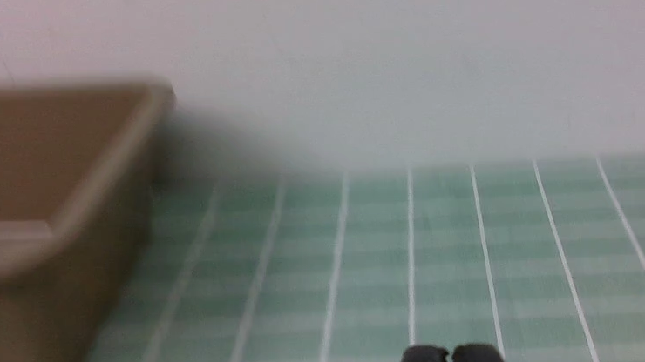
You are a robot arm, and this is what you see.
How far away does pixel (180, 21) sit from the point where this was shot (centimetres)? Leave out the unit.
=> 57.2
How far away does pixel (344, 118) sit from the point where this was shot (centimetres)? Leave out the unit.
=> 59.3
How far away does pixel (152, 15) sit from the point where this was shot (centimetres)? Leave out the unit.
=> 57.2
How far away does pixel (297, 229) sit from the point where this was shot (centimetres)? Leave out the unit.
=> 49.8
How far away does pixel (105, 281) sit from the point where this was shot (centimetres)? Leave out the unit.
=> 44.4
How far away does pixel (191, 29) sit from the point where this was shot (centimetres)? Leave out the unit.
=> 57.4
